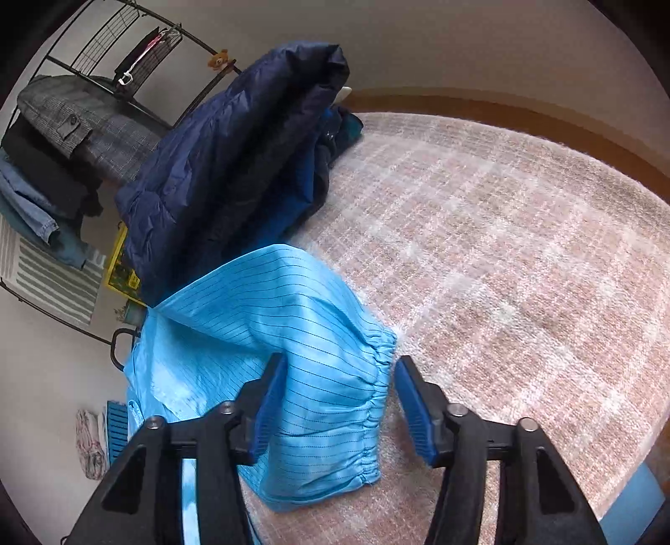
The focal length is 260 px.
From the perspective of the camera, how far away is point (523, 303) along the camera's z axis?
0.116 meters

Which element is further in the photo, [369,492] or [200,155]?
[200,155]

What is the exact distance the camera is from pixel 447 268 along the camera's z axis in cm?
15.5

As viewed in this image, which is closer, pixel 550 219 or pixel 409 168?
pixel 550 219

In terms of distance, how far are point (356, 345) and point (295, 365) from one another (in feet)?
0.115

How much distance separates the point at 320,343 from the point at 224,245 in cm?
17.2

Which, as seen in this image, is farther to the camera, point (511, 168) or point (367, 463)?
point (511, 168)

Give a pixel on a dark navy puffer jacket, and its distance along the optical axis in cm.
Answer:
(235, 167), 18.6 cm

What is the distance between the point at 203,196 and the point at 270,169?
0.062 metres

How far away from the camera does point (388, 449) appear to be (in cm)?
12.5

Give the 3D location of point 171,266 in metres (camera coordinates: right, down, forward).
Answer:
(-0.150, -0.022, 0.198)

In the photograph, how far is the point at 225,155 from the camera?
0.173m

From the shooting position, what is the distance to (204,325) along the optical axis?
6.79 inches

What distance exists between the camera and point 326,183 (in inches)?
9.94

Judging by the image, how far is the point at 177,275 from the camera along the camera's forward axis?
207mm

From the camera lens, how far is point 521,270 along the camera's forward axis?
0.400ft

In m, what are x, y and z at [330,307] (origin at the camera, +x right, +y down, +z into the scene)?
(-0.004, 0.008, 0.131)

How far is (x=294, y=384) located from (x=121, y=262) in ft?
3.668
